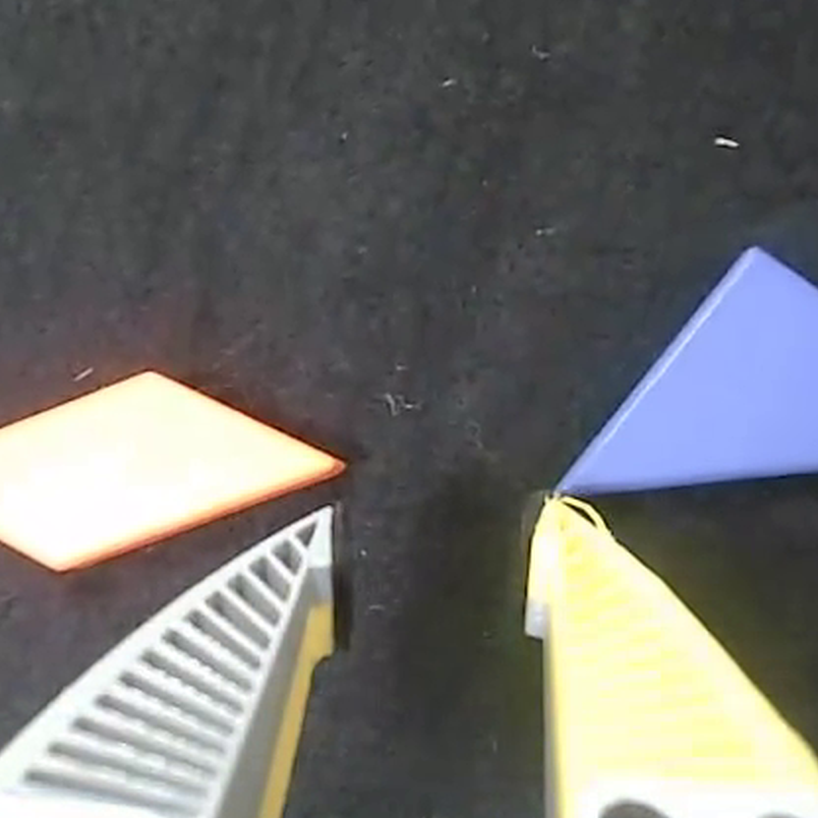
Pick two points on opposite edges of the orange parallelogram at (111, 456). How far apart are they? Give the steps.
Real span ≈ 2.8 cm
Endpoints: (88, 394), (143, 543)
Span in the image = √((143 - 88)² + (543 - 394)²) = 159 px
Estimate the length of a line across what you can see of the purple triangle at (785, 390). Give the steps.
Real span ≈ 3.3 cm
Endpoints: (773, 258), (794, 475)
Span in the image = √((794 - 773)² + (475 - 258)²) = 218 px
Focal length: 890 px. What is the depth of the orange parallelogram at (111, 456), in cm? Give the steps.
Depth = focal length · real span / span in the image = 890 · 2.8 / 159 = 15.7 cm
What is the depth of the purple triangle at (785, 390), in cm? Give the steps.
Depth = focal length · real span / span in the image = 890 · 3.3 / 218 = 13.5 cm
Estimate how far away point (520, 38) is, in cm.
15.3
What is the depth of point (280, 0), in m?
0.161
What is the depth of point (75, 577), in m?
0.160
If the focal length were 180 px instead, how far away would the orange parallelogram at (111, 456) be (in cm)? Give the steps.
Depth = focal length · real span / span in the image = 180 · 2.8 / 159 = 3.2 cm
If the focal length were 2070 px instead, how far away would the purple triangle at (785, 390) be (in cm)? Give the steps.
Depth = focal length · real span / span in the image = 2070 · 3.3 / 218 = 31.3 cm
